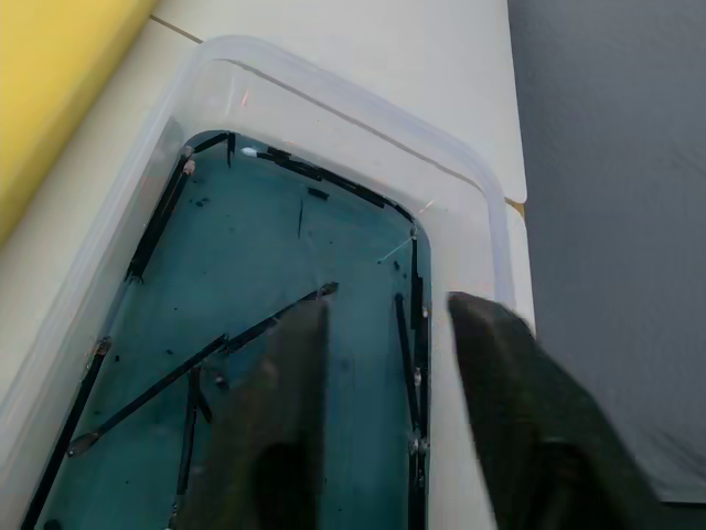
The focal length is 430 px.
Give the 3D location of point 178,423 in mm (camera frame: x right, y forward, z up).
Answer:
(-56, 138, -51)

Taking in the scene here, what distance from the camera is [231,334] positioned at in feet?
0.525

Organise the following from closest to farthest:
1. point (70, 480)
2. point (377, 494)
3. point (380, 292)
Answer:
point (70, 480), point (377, 494), point (380, 292)

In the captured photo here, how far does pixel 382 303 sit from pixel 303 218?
0.053 metres

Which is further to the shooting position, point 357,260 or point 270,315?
point 357,260

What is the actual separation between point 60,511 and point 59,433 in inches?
0.78

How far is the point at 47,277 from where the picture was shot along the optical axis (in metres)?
0.146

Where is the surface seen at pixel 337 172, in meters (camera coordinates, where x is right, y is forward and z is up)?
(-0.008, 0.223, 0.047)

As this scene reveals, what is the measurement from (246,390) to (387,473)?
0.413 ft

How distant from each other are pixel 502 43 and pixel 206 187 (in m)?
0.371

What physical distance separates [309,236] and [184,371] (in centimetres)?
7.9

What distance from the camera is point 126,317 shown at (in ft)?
0.466

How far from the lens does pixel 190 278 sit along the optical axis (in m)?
0.159

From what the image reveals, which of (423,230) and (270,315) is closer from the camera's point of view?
(270,315)

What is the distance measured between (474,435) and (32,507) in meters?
0.114

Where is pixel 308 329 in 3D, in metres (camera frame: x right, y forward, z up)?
(-0.008, 0.082, -0.012)

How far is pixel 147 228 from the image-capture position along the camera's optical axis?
15.6 cm

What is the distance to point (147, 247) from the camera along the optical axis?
0.503 ft

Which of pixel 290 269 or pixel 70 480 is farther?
pixel 290 269

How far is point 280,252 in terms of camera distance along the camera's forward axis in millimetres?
185

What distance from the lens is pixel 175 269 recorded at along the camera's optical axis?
0.517 ft

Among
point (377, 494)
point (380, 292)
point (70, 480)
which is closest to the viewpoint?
point (70, 480)

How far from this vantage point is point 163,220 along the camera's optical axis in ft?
0.526
